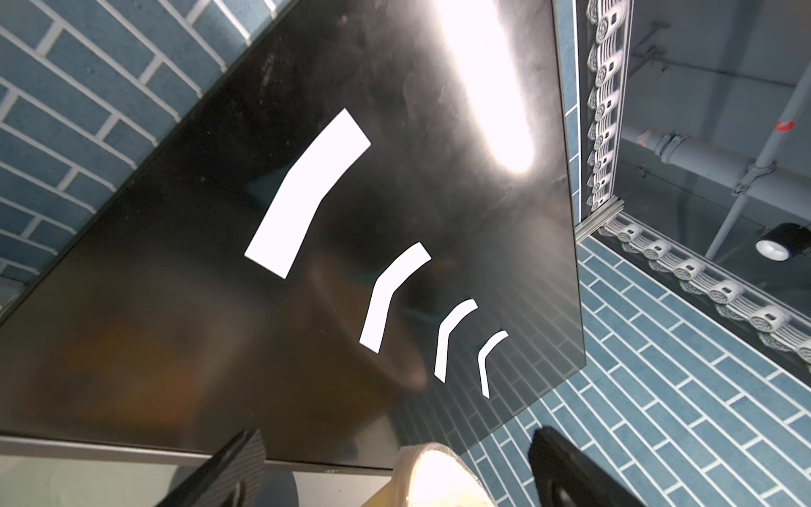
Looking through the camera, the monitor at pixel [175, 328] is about 155 millimeters away.
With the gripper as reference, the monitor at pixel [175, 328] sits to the left.
